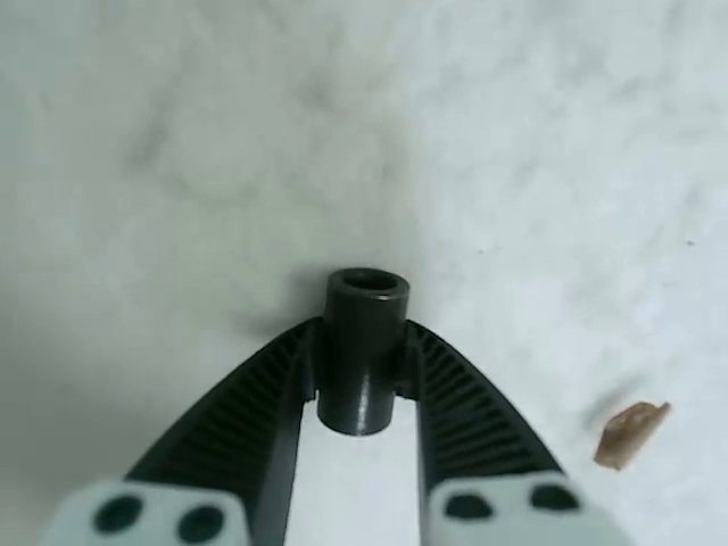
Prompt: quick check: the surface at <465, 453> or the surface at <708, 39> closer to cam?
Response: The surface at <465, 453>, it seems.

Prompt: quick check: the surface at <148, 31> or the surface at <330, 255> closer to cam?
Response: The surface at <148, 31>, it seems.

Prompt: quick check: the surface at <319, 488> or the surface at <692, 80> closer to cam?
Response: The surface at <692, 80>, it seems.

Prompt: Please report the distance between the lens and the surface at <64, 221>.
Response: Maybe 122 millimeters.

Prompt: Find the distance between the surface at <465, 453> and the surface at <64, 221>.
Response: Somewhere around 105 millimeters.

